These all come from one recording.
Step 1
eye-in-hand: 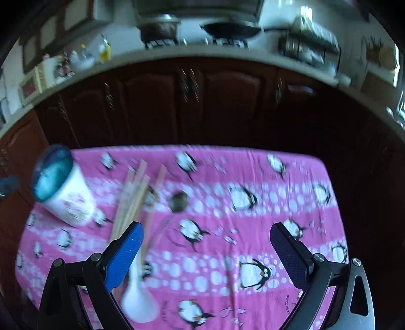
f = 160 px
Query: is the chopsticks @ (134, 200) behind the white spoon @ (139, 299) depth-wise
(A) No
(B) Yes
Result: (B) Yes
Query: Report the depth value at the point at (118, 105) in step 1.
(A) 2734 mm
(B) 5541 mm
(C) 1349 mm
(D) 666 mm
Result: (D) 666 mm
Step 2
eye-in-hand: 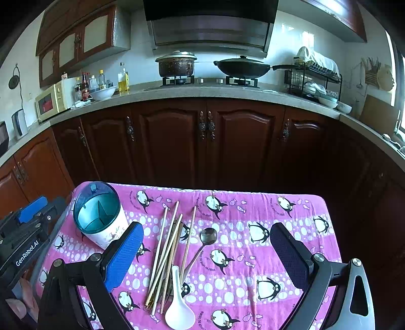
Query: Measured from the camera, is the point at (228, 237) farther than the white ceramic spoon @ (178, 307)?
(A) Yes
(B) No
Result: (A) Yes
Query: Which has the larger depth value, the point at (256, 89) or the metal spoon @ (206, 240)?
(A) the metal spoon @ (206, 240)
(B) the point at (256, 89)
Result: (B) the point at (256, 89)
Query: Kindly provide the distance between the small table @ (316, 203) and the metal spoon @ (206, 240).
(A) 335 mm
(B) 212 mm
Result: (A) 335 mm
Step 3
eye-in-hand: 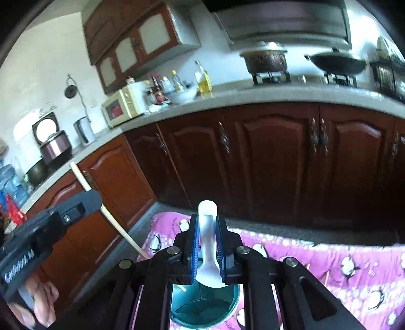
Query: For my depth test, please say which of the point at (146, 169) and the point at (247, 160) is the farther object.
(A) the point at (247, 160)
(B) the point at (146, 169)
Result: (B) the point at (146, 169)
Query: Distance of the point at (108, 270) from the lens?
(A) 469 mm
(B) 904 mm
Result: (B) 904 mm
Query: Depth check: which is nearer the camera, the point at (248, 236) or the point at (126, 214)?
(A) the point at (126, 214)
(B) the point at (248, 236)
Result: (B) the point at (248, 236)
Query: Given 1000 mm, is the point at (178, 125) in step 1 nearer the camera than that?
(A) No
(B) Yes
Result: (B) Yes
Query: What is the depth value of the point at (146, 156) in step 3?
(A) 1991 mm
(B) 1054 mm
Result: (B) 1054 mm
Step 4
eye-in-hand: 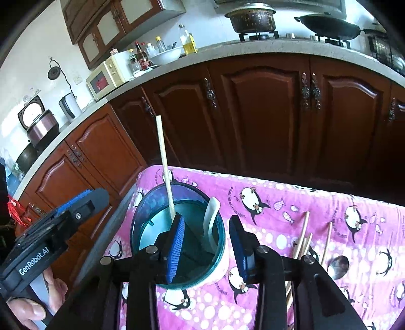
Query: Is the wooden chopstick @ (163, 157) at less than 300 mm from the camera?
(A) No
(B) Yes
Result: (B) Yes
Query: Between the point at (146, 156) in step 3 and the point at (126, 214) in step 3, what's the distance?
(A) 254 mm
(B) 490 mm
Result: (B) 490 mm
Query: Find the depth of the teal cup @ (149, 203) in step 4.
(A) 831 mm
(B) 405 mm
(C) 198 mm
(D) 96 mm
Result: (C) 198 mm
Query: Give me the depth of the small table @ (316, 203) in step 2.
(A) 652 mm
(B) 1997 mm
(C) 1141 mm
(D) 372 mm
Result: (D) 372 mm
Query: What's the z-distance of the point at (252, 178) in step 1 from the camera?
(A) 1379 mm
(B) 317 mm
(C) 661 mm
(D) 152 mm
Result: (B) 317 mm
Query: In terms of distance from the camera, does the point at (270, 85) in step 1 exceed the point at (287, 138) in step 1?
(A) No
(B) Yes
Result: (A) No
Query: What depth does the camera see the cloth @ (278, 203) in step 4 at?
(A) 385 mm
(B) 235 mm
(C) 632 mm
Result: (B) 235 mm
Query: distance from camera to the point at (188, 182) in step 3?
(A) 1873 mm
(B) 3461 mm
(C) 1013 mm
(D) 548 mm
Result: (C) 1013 mm
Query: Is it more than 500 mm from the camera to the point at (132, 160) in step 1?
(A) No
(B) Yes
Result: (A) No
